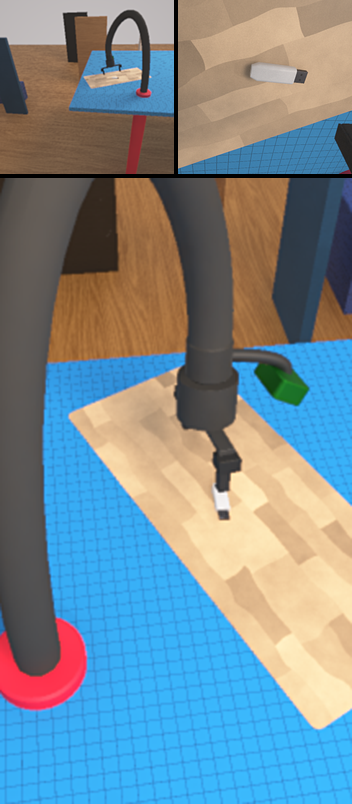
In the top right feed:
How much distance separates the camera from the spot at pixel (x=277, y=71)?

About 0.134 metres

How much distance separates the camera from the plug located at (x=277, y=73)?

About 0.136 metres

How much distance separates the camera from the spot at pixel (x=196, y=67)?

About 0.131 metres

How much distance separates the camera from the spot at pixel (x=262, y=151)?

About 0.200 metres

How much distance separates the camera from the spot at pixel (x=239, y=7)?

About 0.114 metres

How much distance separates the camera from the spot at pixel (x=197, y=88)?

About 0.140 metres

